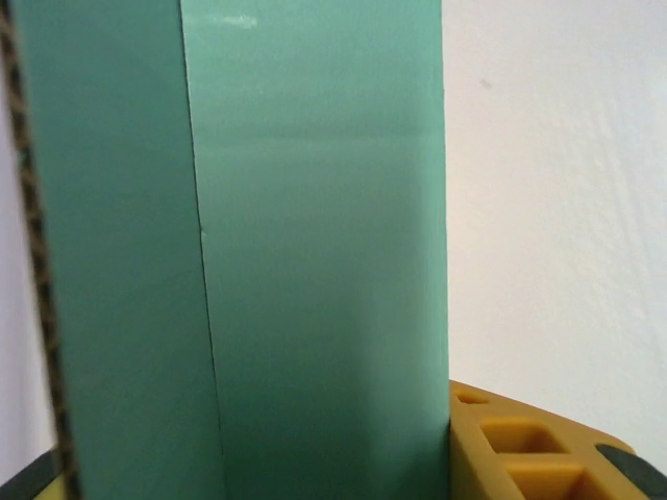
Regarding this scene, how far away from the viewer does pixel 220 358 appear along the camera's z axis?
0.07 m

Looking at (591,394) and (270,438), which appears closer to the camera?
(270,438)

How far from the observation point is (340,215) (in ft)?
0.21

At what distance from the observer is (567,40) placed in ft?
0.75

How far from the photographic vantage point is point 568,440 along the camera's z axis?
6.4 centimetres

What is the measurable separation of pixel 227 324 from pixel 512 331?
8.21 inches

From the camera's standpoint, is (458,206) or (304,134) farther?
(458,206)

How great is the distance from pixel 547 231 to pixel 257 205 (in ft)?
0.68

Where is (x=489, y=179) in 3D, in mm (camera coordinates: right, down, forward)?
(94, -41, 239)

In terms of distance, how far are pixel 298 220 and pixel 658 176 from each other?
216 millimetres

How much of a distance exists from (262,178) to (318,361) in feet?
0.10

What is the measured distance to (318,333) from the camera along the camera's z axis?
6.7cm

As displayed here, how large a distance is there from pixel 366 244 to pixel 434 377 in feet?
0.08

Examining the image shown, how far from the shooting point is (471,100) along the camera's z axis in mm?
248

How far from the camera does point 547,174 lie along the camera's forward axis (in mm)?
222

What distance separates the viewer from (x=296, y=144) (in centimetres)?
6.4

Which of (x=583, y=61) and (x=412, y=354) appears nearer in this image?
(x=412, y=354)

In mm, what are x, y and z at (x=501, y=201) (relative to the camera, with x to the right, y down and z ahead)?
(99, -28, 236)

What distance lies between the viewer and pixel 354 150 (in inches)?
2.53

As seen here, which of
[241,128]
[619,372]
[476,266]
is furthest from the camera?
[476,266]

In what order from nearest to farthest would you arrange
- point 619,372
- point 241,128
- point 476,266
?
point 241,128, point 619,372, point 476,266

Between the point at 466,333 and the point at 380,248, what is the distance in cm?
19.7

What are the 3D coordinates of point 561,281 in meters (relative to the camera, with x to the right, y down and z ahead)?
(0.126, 0.017, 0.221)
